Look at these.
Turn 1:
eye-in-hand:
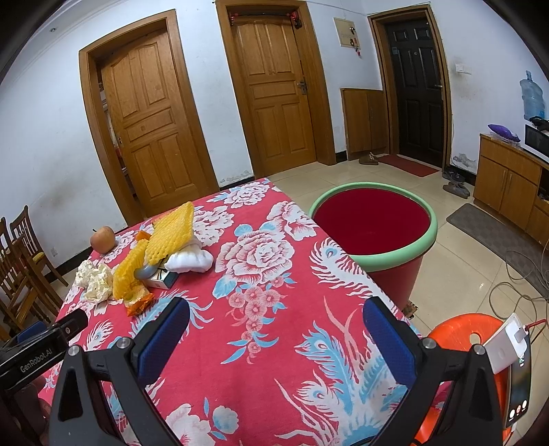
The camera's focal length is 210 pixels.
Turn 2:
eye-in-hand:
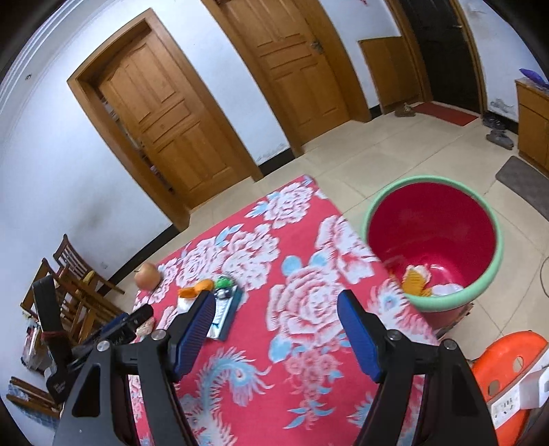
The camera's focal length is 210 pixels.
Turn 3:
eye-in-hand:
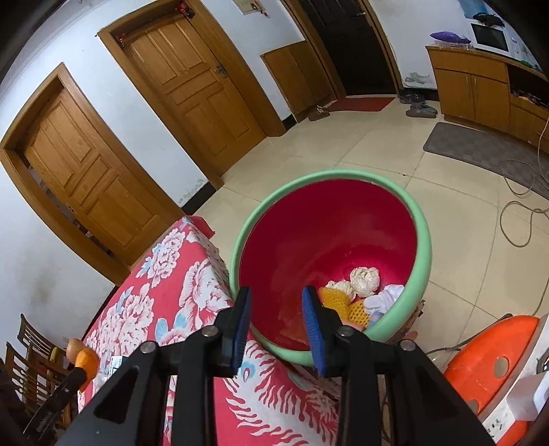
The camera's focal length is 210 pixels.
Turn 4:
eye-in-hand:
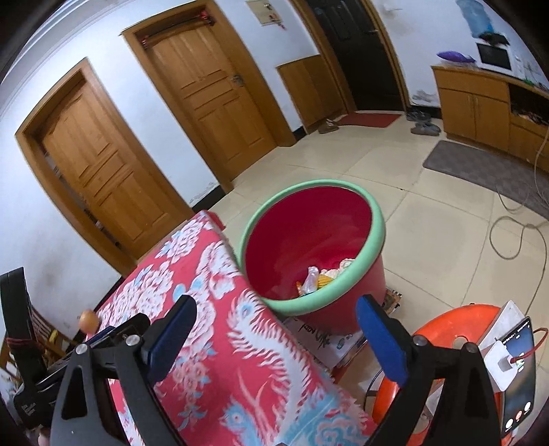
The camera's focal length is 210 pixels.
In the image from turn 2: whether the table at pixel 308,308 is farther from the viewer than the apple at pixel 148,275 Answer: no
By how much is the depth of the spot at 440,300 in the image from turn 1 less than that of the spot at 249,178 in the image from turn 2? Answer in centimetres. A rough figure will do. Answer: 137cm
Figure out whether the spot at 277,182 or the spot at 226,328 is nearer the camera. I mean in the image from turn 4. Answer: the spot at 226,328
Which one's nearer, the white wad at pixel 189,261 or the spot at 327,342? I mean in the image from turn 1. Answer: the spot at 327,342
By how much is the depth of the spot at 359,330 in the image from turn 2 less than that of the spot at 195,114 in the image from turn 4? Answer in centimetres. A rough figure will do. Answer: 160cm
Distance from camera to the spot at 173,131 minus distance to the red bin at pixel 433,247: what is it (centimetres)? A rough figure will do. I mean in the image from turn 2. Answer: ~125cm
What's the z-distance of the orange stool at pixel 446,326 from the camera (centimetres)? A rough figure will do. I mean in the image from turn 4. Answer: ~20cm
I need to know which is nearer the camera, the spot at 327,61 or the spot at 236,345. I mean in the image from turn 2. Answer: the spot at 236,345
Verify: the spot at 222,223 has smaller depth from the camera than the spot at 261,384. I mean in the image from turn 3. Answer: no
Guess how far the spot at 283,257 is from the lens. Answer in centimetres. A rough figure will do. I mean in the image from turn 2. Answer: ~33cm
